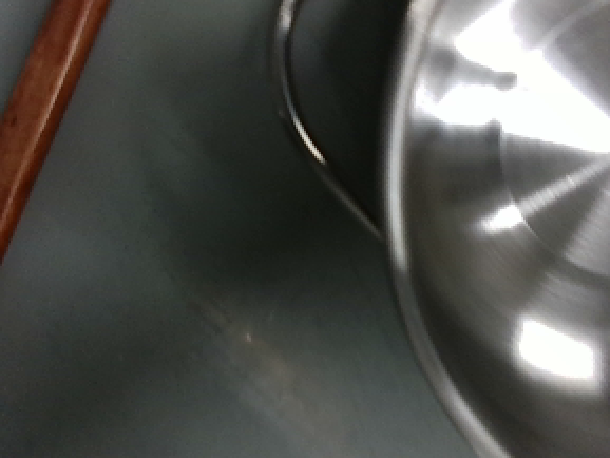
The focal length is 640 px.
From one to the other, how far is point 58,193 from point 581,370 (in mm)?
122

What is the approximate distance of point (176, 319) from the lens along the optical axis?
14.8 centimetres

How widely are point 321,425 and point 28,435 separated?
69mm

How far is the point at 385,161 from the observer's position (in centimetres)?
8.6

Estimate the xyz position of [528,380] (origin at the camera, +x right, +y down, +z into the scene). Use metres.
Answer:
(0.049, 0.033, 0.140)

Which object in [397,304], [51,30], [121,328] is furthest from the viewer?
[121,328]

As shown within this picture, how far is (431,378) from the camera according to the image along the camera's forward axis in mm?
92

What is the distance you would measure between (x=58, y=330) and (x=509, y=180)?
0.107 metres

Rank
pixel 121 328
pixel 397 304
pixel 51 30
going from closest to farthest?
pixel 397 304 → pixel 51 30 → pixel 121 328

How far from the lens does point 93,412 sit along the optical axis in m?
0.153

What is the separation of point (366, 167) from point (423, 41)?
0.189 feet

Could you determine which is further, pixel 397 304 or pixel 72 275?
pixel 72 275

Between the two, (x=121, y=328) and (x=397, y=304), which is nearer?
(x=397, y=304)

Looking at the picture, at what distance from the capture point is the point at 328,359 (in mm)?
149

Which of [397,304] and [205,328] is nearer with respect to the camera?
[397,304]

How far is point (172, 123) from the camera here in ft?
0.459

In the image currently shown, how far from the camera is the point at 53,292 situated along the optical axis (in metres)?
0.148

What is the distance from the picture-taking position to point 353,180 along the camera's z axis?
14.1cm

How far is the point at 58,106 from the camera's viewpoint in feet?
0.436

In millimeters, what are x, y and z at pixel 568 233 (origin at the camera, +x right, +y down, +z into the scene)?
(58, 1, 141)

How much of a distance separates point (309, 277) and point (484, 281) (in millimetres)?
39

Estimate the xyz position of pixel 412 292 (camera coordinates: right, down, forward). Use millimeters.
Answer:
(15, 9, 90)
